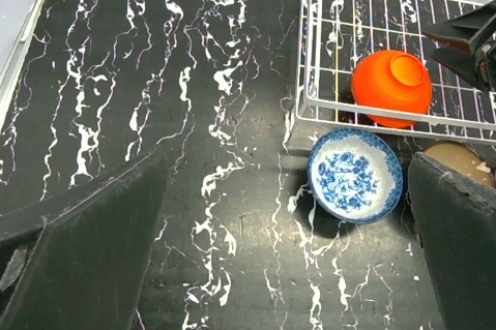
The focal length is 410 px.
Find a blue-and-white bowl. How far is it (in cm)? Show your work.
Pixel: (355, 174)
Endpoints: (355, 129), (355, 221)
Span in the image = 221 − 129 = 92 px
Physical span ≈ 11.2 cm
Depth = focal length × physical span / span in the image = 410 × 11.2 / 92 = 49.9 cm
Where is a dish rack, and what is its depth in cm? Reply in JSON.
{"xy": [362, 8], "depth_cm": 67.6}
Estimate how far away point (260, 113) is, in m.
0.554
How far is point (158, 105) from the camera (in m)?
0.530
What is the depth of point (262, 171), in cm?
51.9
